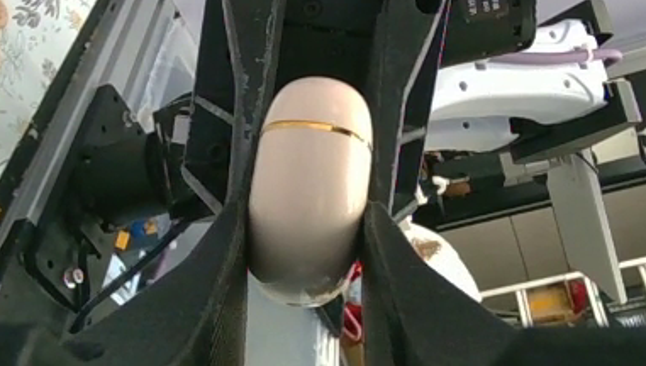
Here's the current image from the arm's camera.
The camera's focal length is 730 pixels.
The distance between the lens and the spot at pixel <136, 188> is 52.7 centimeters.
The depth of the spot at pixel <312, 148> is 13.3 centimeters.
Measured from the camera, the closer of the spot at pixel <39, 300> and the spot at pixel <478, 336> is the spot at pixel <478, 336>.
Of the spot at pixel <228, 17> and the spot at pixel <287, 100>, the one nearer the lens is the spot at pixel <287, 100>.
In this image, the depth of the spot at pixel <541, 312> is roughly 425.3 centimeters.
